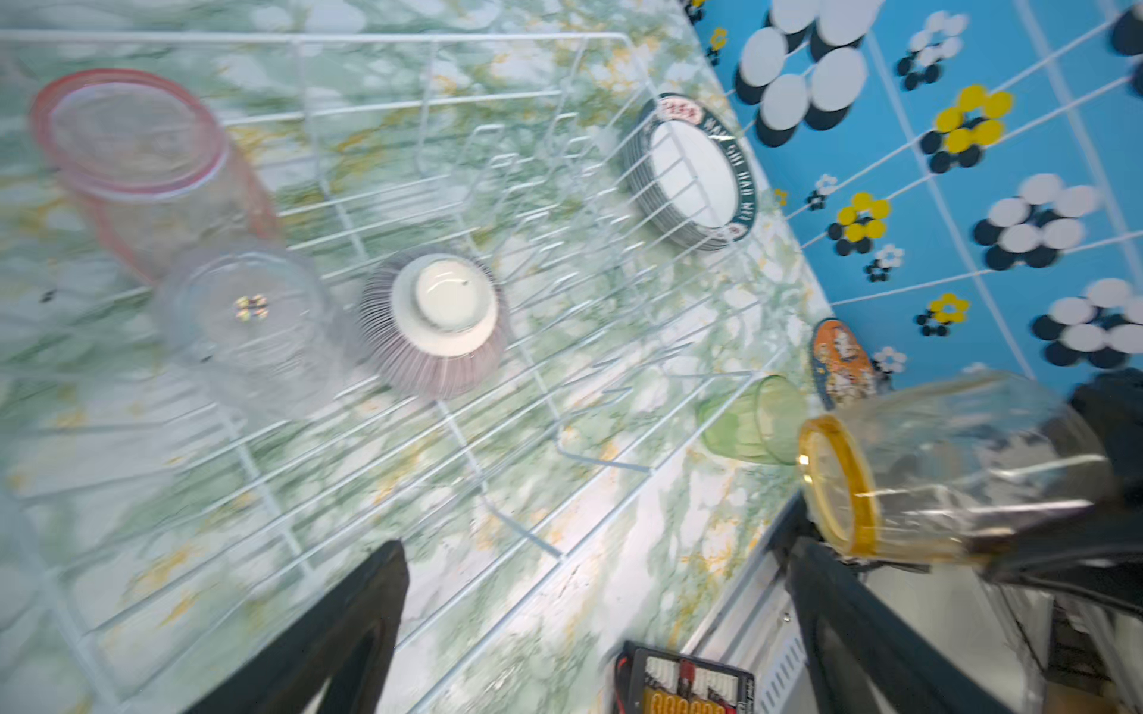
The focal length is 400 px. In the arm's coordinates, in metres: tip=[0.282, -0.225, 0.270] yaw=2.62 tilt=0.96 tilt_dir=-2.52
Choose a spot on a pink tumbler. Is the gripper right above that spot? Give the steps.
Pink tumbler: pixel (141, 161)
Going straight down, the gripper lands at: (416, 520)
Error right in the picture ≈ -0.156 m
Error up in the picture ≈ 0.147 m
Picture right, in the arm's axes = (cos(yaw), sin(yaw)) = (cos(2.62), sin(2.62)) = (-0.867, 0.498)
Picture up, in the arm's axes = (-sin(yaw), cos(yaw)) = (-0.498, -0.867)
Move = error right × picture right + error up × picture up = -0.156 × (-0.867, 0.498) + 0.147 × (-0.498, -0.867) = (0.062, -0.205) m
New position = tip + move = (0.282, -0.225) + (0.062, -0.205) = (0.344, -0.430) m
Length of the move = √(0.062² + (-0.205)²) = 0.214 m
Lined up (within 0.02 m)? 0.214 ≥ 0.02, so no
